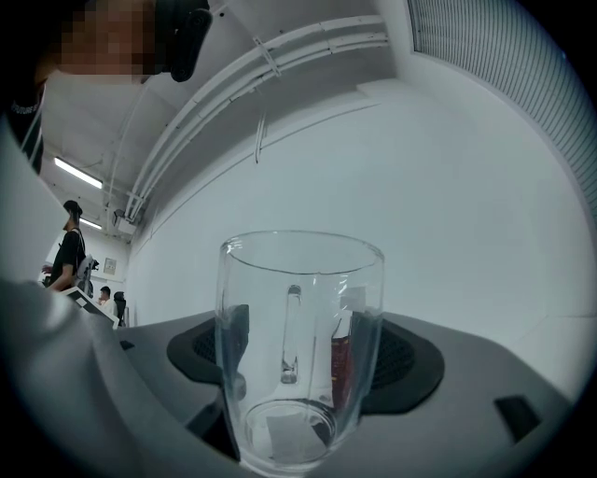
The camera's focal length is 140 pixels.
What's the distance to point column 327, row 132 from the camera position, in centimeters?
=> 69.2 cm
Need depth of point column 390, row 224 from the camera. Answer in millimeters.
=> 433 mm
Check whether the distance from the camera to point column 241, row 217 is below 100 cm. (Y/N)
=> Y
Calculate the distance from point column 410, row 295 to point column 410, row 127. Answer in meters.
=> 0.786 m
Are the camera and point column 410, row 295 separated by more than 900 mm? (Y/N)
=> N
